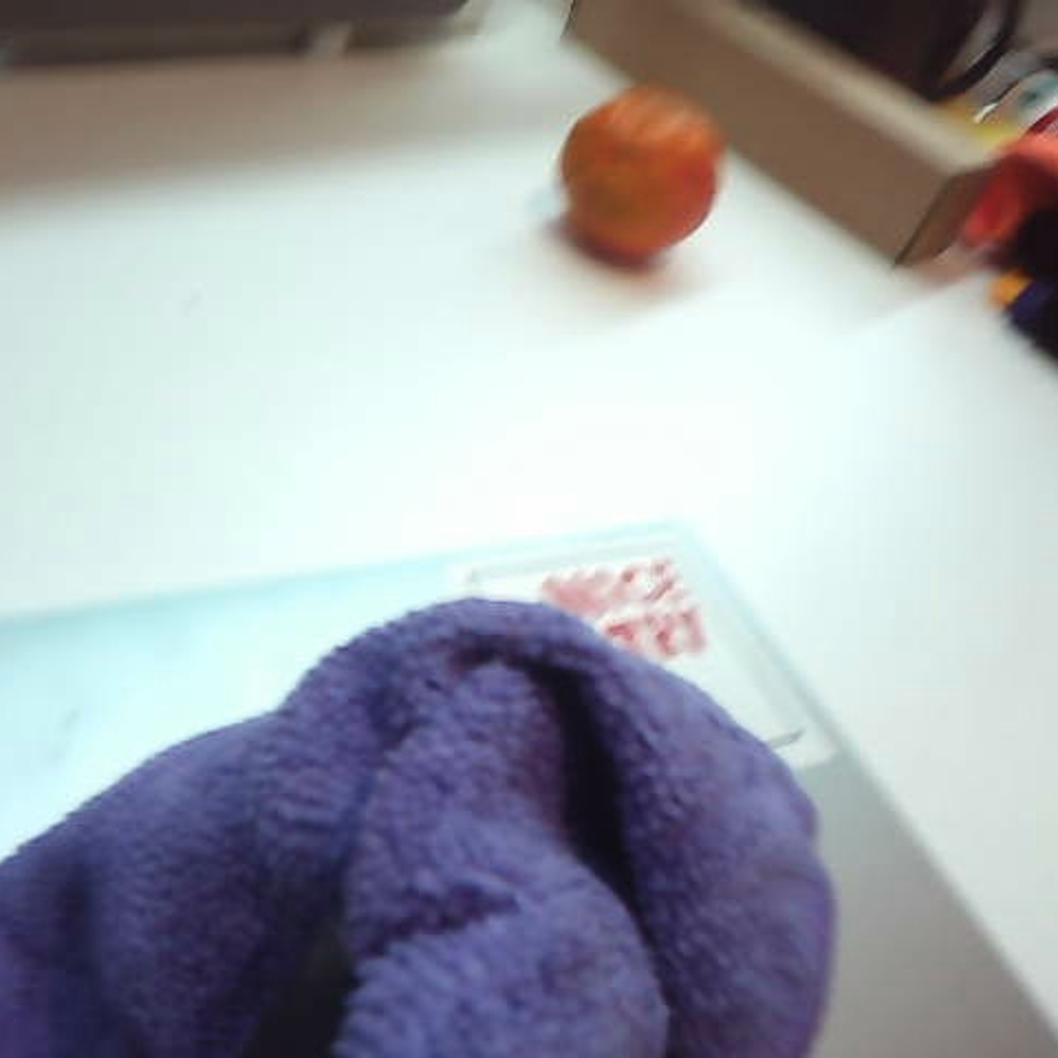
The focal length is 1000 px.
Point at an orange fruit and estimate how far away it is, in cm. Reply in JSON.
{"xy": [640, 159], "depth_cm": 47.4}
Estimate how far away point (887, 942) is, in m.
0.252
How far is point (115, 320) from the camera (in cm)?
36.8
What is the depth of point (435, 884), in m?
0.095
